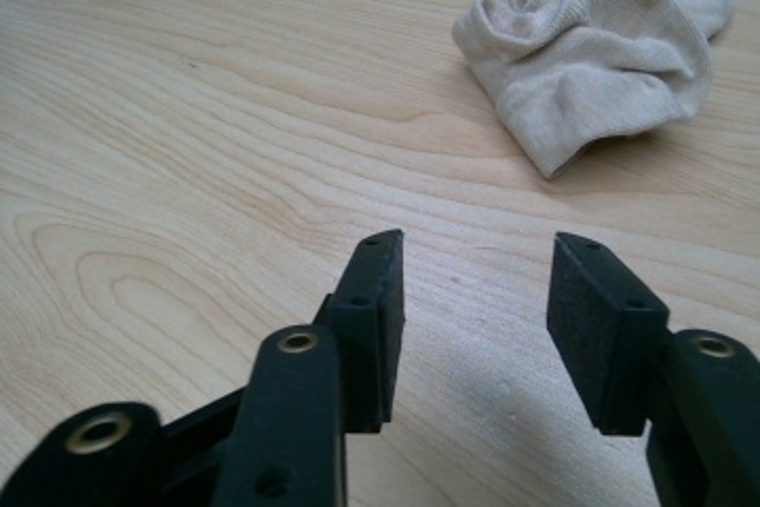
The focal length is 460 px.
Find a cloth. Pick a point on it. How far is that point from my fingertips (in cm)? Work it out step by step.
Where the fingertips would meet: at (476, 280), depth ≈ 11.2 cm
Cloth: at (592, 68), depth ≈ 16.5 cm
Ahead = object depth − fingertip depth = 16.5 − 11.2 = 5.3 cm
Right of the fingertips ≈ 4.6 cm
Down from the fingertips ≈ -7.3 cm
Distance = √(ahead² + right² + down²) = √(5.3² + 4.6² + (-7.3)²) = 10.1 cm
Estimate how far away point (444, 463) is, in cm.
11.9
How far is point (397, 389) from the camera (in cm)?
13.1
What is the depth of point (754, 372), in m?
0.062
